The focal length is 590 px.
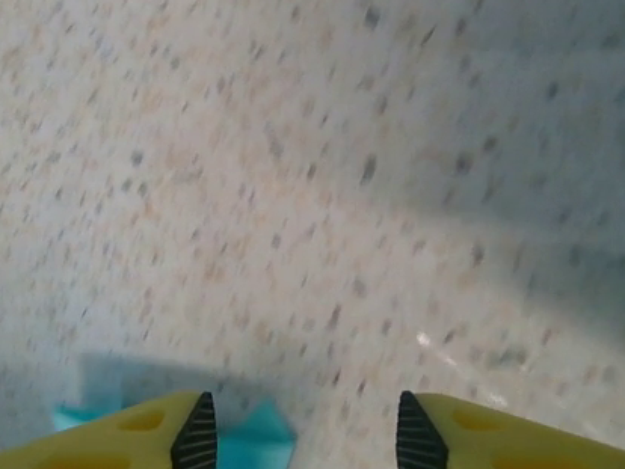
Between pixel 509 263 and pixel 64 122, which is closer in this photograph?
pixel 509 263

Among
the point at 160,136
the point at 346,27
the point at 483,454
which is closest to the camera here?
the point at 483,454

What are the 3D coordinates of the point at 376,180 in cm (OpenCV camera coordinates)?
(1.4, -1.2, 12.6)

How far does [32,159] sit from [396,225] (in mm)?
129

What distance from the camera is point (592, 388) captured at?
0.357 ft

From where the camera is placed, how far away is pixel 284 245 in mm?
141

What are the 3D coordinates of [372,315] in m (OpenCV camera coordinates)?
(0.013, 0.018, 0.131)

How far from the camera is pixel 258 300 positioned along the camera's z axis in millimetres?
147

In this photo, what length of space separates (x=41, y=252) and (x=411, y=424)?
5.90 inches

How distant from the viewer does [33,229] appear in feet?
0.635

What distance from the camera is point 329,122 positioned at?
0.427 feet

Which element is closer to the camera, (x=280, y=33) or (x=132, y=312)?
(x=280, y=33)

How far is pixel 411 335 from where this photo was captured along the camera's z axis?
12.6 centimetres

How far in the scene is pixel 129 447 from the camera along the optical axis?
0.235ft

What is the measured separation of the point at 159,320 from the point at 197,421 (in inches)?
3.51

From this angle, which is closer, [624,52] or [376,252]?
[624,52]

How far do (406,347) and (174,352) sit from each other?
0.229ft

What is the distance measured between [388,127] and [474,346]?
48 mm

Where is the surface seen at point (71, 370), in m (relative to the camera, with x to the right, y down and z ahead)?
(-0.078, 0.044, 0.191)

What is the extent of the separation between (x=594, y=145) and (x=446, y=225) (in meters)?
0.031

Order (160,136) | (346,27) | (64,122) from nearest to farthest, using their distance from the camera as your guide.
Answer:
(346,27), (160,136), (64,122)

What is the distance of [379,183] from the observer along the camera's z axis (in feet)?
0.413

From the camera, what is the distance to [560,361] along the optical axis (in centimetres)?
11.1
